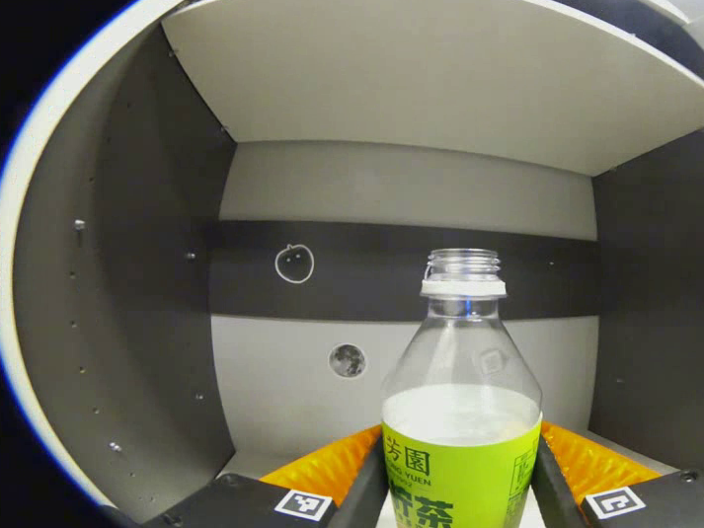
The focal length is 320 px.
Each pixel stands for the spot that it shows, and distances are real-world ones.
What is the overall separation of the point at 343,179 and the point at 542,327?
0.314 meters

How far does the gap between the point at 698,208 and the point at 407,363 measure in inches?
12.97

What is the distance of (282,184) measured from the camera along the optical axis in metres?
0.363

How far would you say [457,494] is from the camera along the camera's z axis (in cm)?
7.4

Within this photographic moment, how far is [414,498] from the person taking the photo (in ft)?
0.274

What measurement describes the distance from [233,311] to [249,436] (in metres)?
0.178

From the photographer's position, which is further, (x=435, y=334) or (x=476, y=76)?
(x=476, y=76)

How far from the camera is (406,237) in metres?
0.344

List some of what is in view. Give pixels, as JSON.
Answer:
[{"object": "cabinet", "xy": [123, 310]}]

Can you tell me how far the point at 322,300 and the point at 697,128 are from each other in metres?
0.468

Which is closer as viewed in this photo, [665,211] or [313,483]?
[313,483]

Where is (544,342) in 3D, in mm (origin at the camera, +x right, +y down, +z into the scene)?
(229, 112, 321)

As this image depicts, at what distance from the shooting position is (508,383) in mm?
86

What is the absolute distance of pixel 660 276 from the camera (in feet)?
0.714

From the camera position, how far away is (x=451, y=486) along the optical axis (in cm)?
7.5

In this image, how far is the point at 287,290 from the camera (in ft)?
1.132

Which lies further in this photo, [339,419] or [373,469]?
[339,419]

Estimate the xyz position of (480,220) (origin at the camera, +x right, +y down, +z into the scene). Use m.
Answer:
(0.147, -0.059, 0.342)
